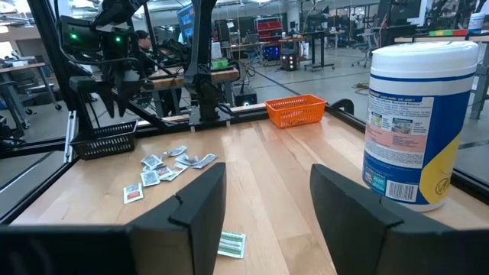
Input: Would you say the small packet at (133, 191) is less than 30 centimetres from the gripper's fingertips?
Output: No.
